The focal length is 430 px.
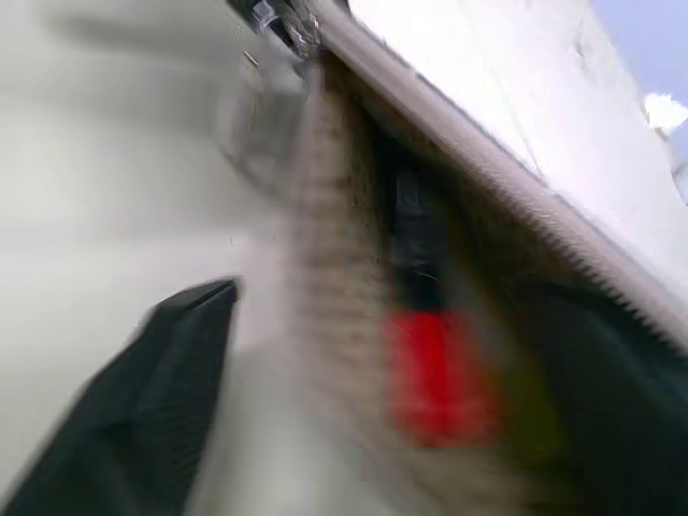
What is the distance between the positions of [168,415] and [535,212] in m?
0.071

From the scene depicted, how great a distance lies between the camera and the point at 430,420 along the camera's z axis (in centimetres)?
10.8

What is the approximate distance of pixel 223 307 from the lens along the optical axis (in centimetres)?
9.0

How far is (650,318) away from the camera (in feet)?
0.223

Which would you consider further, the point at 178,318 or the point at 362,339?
the point at 362,339

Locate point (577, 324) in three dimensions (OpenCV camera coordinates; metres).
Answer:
(0.042, 0.012, 0.074)

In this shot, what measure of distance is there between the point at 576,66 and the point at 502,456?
1.585ft

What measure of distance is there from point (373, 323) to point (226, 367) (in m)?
0.042

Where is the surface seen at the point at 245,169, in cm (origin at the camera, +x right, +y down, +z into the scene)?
(-3.1, -2.9, 14.0)

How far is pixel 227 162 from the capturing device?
0.137 meters

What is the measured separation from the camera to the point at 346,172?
0.117 m

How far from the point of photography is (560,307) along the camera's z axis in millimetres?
77

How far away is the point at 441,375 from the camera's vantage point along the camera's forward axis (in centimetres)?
11.0

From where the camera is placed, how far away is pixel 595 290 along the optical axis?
0.241 feet

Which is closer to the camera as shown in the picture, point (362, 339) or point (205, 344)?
point (205, 344)

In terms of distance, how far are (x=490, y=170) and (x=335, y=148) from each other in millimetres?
48

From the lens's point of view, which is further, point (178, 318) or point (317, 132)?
point (317, 132)

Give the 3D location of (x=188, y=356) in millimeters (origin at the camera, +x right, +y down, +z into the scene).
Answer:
(-25, 17, 70)

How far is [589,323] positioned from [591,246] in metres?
0.014

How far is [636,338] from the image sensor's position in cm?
6.7
